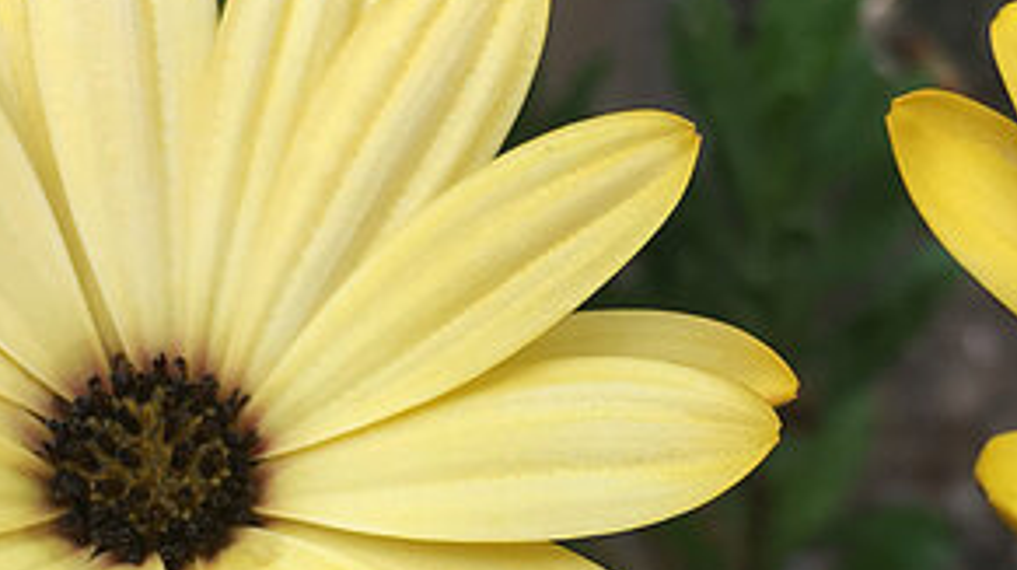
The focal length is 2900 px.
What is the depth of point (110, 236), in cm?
15.5
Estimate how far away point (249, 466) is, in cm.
15.6
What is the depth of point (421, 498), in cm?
14.7
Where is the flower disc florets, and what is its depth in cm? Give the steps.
Location: (152, 463)
Opposite edges: (43, 449), (253, 477)
Span in pixels = sqrt((253 - 43)**2 + (477 - 449)**2) = 212 px
Actual span ~ 1.1 cm
Depth = focal length * actual span / span in pixels = 2900 * 1.1 / 212 = 15.0 cm
